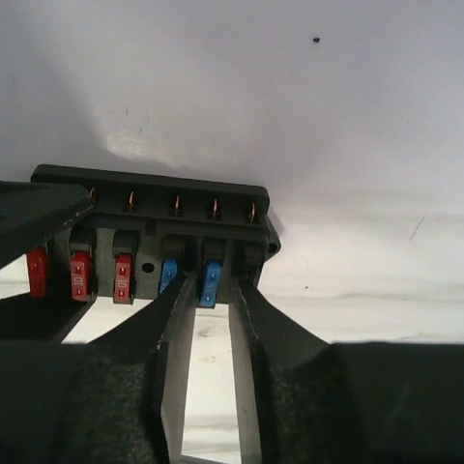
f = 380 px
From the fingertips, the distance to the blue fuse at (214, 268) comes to 8 millimeters.
